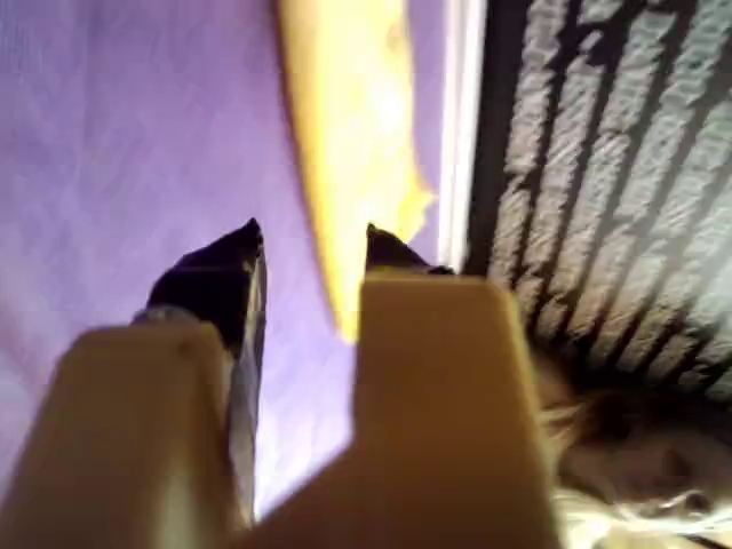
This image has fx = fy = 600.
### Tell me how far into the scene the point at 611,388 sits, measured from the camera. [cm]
95.6 cm from the camera.

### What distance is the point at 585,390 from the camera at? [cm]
I'd estimate 94.8 cm.

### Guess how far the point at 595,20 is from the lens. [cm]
Around 52.3 cm.

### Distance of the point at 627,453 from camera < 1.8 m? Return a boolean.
true

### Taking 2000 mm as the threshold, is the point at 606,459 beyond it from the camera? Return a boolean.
false

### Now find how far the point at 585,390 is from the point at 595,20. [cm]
Close to 60.6 cm.

